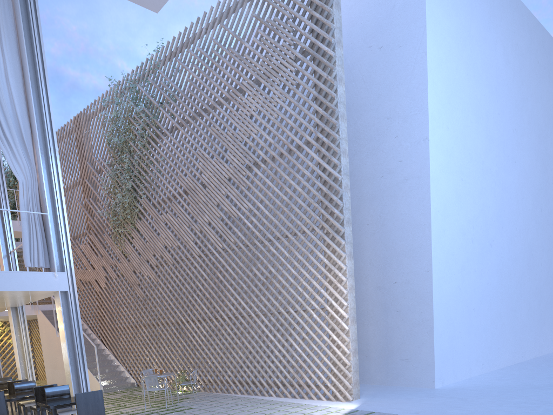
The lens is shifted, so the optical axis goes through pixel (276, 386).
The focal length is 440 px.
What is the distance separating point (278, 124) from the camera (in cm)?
430

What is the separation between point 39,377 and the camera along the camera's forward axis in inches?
361

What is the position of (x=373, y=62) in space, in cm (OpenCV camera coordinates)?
(101, -338, 465)

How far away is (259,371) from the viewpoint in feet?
16.6

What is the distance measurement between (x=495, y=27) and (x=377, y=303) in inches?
139

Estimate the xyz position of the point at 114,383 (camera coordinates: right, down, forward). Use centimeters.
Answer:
(-240, -3, 657)

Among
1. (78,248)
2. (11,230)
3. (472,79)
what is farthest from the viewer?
(78,248)

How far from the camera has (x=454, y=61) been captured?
460 cm

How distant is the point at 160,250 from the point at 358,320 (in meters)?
2.75

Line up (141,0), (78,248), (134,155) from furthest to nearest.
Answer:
(78,248) > (134,155) > (141,0)

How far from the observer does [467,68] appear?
4.78 m

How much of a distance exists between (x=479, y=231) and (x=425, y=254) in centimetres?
116

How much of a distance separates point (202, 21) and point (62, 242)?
3.01m

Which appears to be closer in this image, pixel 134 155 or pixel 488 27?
pixel 488 27

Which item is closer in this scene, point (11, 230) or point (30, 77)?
point (30, 77)

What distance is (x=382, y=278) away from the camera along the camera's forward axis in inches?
195

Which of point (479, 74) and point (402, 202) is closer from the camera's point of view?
point (402, 202)

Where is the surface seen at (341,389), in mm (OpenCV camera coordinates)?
(629, 35, 4298)

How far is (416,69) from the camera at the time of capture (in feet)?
14.2

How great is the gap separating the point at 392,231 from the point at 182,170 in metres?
2.65

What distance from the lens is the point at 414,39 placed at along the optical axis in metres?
4.30

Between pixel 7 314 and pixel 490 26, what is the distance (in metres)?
7.63

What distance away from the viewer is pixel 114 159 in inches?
245
